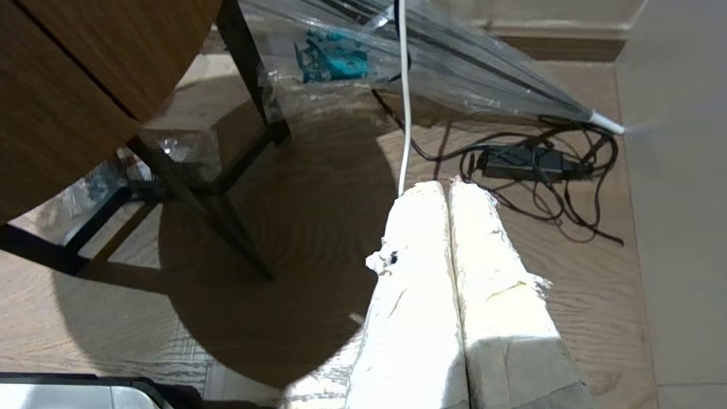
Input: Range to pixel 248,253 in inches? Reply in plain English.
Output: 19.8in from the camera.
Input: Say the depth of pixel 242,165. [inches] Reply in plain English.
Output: It's 22.1in away.
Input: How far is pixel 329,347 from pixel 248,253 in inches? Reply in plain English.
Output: Just about 5.0in.
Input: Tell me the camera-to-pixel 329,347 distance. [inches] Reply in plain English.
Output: I'd say 19.6in.
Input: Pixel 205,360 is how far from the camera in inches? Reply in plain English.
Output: 19.8in, roughly.
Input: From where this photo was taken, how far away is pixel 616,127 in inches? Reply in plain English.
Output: About 21.8in from the camera.
